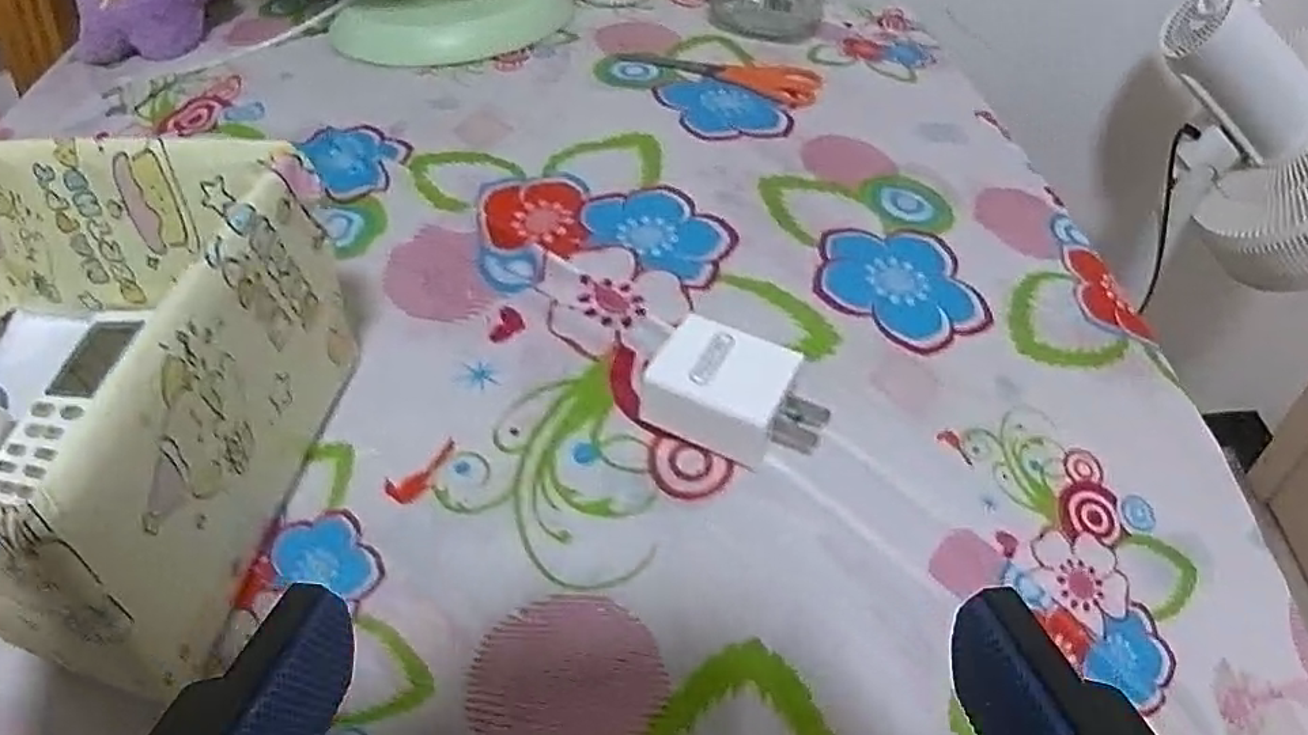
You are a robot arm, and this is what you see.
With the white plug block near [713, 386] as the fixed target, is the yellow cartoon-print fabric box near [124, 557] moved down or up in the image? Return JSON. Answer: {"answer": "up"}
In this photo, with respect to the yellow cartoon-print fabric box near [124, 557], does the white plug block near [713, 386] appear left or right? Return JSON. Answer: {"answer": "right"}
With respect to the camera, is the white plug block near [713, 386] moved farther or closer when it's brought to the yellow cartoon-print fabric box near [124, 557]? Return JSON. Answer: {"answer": "closer"}
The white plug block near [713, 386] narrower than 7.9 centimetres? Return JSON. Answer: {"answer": true}
